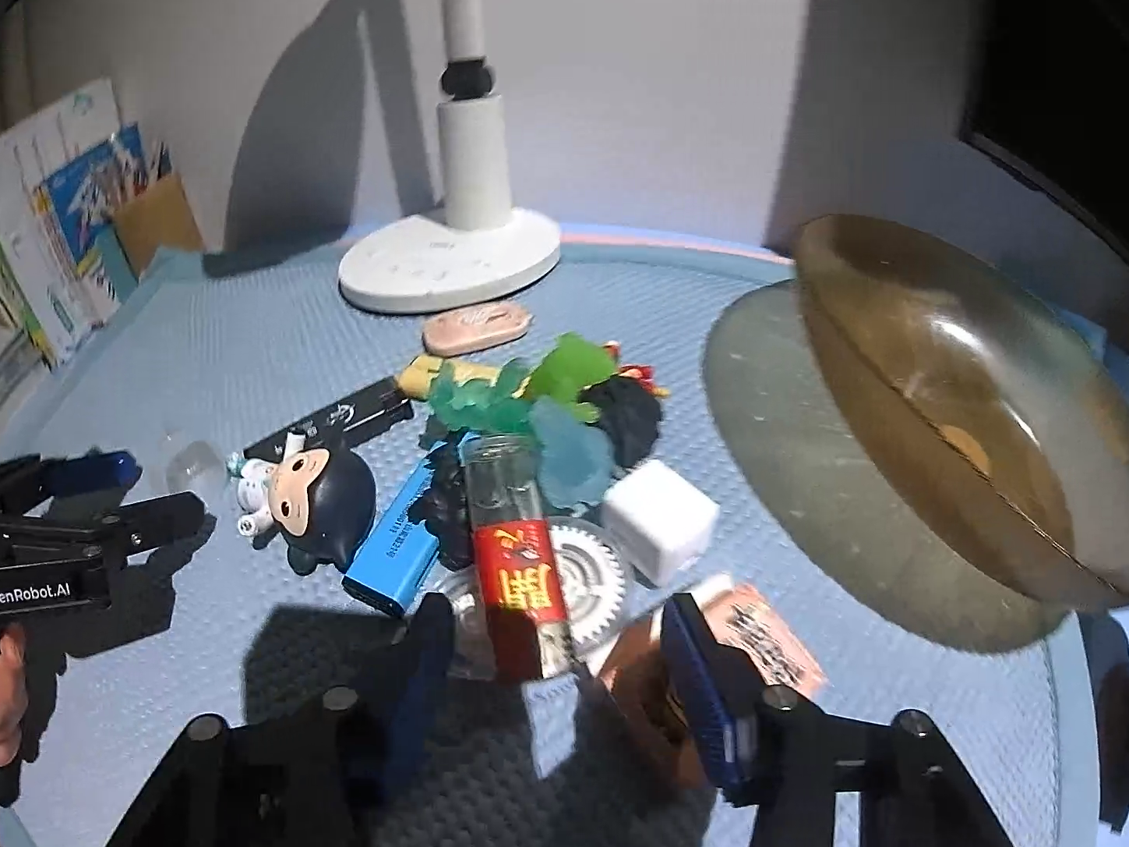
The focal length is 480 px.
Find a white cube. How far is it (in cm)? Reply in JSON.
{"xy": [661, 520], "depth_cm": 14.4}
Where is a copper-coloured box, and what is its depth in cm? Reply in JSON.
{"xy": [767, 630], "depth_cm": 12.7}
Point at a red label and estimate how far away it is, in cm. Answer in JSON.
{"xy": [520, 561], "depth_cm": 13.4}
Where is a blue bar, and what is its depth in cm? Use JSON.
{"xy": [396, 543], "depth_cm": 15.9}
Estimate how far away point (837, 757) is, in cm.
6.1
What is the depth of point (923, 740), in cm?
5.5
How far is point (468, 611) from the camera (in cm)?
14.1
